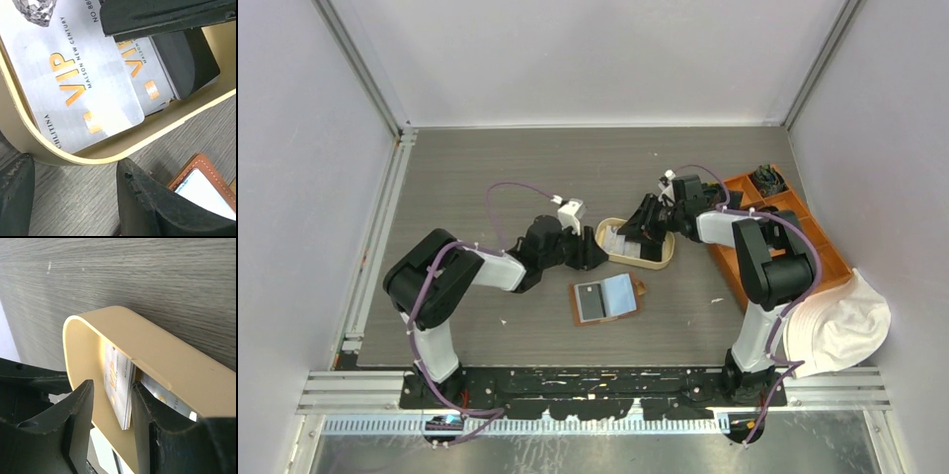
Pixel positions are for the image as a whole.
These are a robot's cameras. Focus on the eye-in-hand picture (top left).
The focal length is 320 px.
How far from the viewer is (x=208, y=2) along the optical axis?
13.4 cm

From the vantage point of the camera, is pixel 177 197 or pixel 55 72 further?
pixel 55 72

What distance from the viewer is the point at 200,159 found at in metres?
0.20

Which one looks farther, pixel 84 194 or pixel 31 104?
pixel 84 194

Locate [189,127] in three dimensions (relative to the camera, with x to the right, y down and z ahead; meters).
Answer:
(0.050, 0.007, 0.236)

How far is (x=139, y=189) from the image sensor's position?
9.9cm

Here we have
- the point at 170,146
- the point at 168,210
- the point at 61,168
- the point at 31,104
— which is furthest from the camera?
the point at 170,146

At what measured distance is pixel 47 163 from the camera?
5.78 inches

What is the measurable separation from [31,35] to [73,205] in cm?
9.2

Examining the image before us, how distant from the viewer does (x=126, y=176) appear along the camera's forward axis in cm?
11.5

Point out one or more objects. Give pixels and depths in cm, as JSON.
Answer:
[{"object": "credit cards", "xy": [70, 70], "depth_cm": 15.7}]

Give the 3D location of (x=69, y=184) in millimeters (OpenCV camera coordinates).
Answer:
(-27, 37, 171)

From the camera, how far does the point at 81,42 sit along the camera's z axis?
0.16 meters

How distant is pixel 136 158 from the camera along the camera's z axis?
0.20 metres

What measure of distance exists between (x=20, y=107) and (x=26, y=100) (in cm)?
2.9

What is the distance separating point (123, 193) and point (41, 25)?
90mm

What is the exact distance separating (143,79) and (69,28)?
0.167 ft

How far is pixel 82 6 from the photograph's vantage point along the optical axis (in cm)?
16.5
